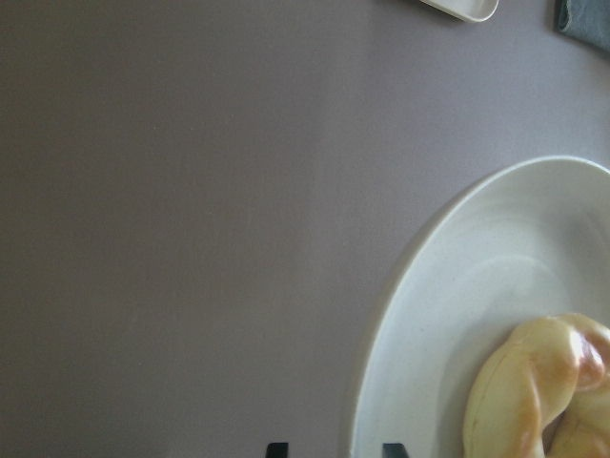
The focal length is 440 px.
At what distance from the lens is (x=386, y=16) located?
0.384 m

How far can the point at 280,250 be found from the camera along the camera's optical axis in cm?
35.5

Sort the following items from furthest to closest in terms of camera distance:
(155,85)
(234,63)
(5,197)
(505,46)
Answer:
(505,46) → (234,63) → (155,85) → (5,197)

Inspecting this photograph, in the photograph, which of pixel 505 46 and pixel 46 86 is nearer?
pixel 46 86

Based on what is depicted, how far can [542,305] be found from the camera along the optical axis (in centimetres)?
21.3

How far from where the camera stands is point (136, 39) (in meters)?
0.295

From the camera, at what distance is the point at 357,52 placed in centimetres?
37.3

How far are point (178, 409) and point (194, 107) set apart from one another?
0.723 ft

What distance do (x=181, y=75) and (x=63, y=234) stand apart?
13.3cm

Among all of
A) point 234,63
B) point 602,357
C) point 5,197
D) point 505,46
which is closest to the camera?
point 602,357

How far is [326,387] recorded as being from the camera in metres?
0.383

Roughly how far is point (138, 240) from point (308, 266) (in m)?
0.134

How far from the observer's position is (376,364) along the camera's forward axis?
174 mm

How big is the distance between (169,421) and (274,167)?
0.205 m

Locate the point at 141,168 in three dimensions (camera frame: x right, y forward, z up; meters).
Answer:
(-0.112, 0.303, 0.043)

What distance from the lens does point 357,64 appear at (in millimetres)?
374

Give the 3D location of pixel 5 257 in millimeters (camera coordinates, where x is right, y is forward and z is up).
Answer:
(-184, 271, -16)

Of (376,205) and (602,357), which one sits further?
(376,205)

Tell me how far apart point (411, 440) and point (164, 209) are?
0.719ft

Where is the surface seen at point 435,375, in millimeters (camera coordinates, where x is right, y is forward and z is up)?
(54, 186, -60)

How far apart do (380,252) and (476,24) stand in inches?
9.61

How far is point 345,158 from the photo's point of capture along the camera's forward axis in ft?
1.231

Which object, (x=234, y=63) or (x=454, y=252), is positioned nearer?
(x=454, y=252)
